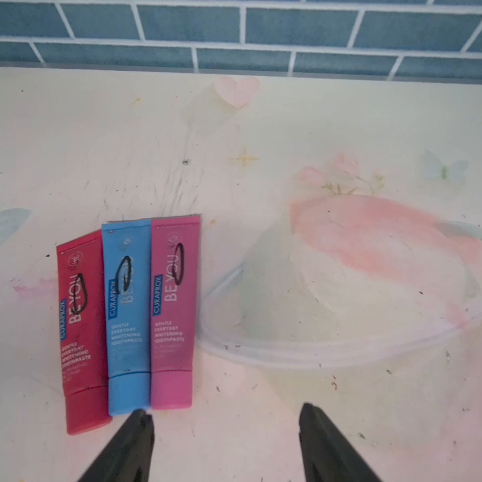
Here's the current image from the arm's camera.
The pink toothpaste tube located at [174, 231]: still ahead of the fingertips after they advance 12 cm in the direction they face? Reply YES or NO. YES
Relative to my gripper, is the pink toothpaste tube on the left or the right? Going by the photo, left.
